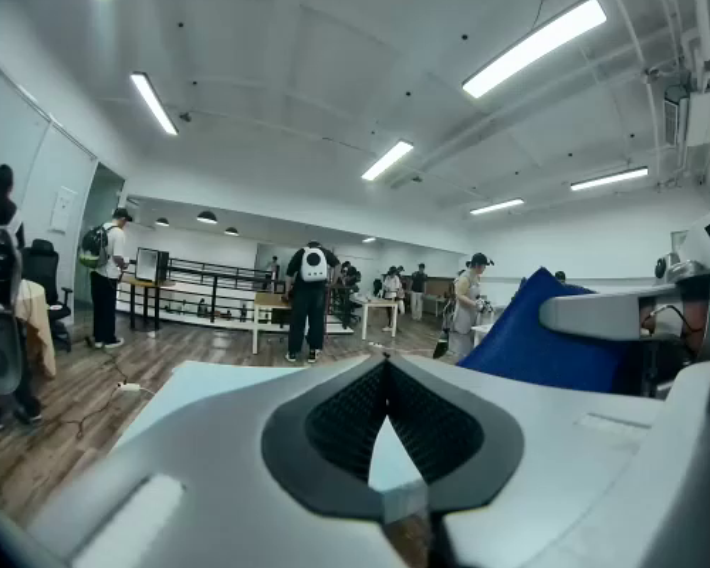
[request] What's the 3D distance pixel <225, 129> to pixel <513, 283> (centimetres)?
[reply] 709
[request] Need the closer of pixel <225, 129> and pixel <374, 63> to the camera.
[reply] pixel <374, 63>
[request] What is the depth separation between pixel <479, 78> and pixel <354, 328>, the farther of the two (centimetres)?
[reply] 398
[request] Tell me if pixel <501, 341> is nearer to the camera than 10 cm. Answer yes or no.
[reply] no
